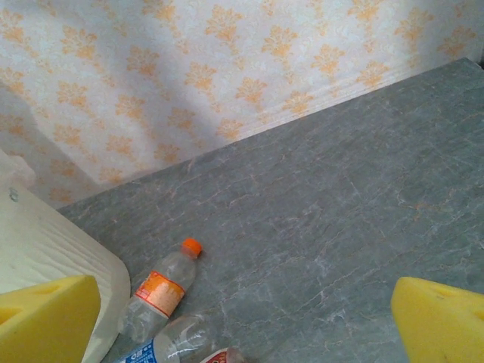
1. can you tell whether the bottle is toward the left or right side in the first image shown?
left
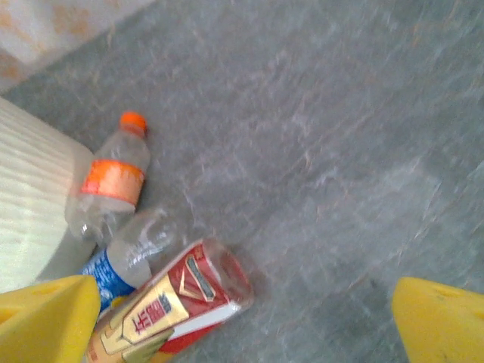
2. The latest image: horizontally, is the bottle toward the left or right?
left
